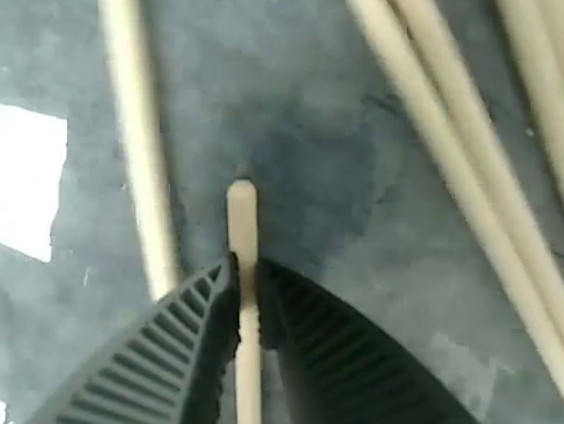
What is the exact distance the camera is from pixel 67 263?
0.122 m

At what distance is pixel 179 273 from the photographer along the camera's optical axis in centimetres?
12.5

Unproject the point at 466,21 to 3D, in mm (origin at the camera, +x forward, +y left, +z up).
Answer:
(104, -33, 34)

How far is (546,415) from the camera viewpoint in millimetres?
147

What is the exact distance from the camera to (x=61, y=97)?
10.6 cm

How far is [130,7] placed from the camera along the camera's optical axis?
3.94 inches

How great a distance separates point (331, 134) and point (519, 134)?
0.037 m

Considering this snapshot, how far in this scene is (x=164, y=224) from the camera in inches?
4.68

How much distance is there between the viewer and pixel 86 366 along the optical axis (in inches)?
3.74

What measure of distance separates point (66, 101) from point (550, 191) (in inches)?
3.84

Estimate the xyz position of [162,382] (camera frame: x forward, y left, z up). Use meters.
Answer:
(0.091, 0.018, -0.026)

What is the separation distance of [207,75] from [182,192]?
0.080ft

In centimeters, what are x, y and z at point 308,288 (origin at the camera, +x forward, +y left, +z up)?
(11.6, -0.5, -1.5)

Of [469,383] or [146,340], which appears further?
[469,383]

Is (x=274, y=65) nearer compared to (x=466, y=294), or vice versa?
(x=274, y=65)

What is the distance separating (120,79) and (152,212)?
0.089 feet

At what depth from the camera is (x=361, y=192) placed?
0.388ft

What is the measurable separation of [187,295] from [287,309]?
0.019 metres

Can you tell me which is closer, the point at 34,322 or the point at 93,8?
the point at 93,8

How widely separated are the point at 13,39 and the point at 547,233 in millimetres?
112

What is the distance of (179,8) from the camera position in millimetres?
101
